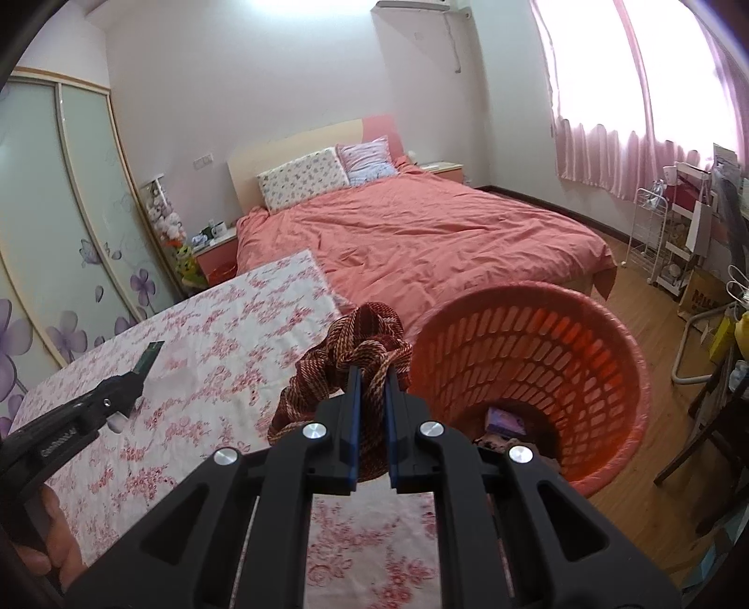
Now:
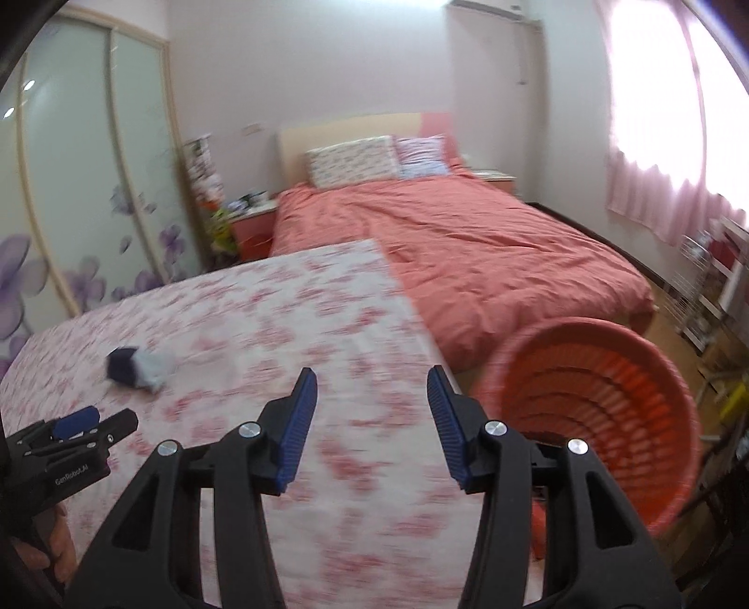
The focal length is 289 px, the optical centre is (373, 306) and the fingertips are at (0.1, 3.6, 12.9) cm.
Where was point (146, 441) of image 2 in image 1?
[134, 448]
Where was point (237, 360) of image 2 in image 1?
[197, 370]
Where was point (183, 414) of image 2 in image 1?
[159, 421]
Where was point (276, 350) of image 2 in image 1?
[226, 357]
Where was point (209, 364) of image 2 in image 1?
[176, 378]
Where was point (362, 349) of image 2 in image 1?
[292, 343]
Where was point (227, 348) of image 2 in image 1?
[189, 363]
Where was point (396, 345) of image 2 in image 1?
[320, 336]
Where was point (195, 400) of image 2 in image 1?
[167, 408]
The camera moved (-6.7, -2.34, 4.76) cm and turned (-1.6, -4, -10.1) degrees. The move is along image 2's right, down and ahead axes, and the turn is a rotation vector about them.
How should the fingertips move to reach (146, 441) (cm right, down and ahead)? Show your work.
In image 1: (134, 448)
Lens distortion: too large to triangulate
Depth ~ 19.9 cm
Right of the camera ~ -22.9 cm
Down from the camera ~ 13.7 cm
From the fingertips = (right, down, depth) - fingertips = (-22.9, 13.7, 19.9) - (0.1, 3.6, 12.9) = (-23.0, 10.1, 7.0) cm
Would closing now pinch that exact spot? no
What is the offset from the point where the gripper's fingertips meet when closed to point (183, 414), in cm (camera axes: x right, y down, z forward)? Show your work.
In image 1: (159, 421)
Lens distortion: large, but it mostly cancels out here
Corrected for the turn = (159, 421) rotated by (1.6, 4, 10.1) degrees = (175, 371)
Shift in y = 371 - 414 = -43 px
Pixels from centre = 371 - 306 = 65 px
Depth = (focal length * move down - pixels from centre * move ahead) / shift = (289 * (-2.34) - 65 * 4.76) / (-43) = (-676.26 - 309.4) / (-43) = -985.66 / (-43) = 22.9 cm
Right of the camera ~ -19.1 cm
Down from the camera ~ 10.9 cm
From the fingertips = (right, down, depth) - fingertips = (-19.1, 10.9, 22.9) - (0.1, 3.6, 12.9) = (-19.2, 7.3, 10.0) cm
Would closing now pinch that exact spot? no
